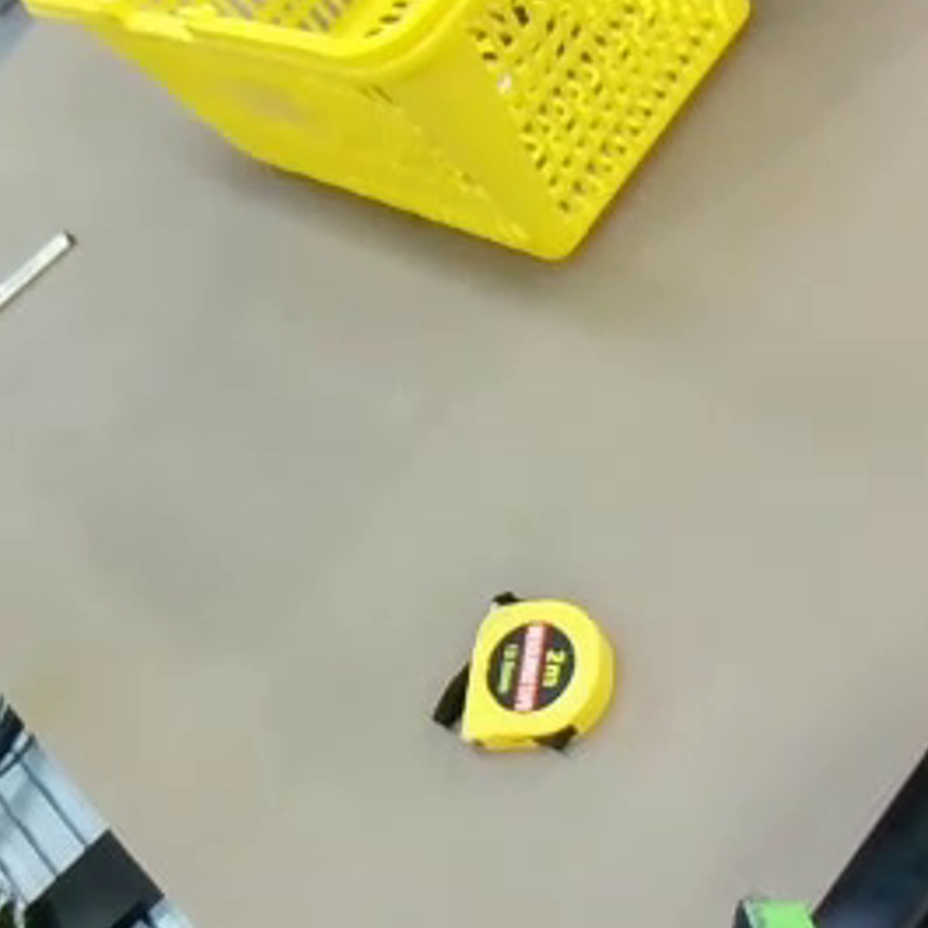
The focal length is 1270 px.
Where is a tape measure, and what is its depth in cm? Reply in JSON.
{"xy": [530, 684], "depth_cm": 49.9}
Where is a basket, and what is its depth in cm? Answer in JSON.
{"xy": [478, 85], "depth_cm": 49.7}
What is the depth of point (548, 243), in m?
0.597
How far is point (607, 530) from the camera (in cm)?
54.0
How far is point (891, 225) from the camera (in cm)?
53.0
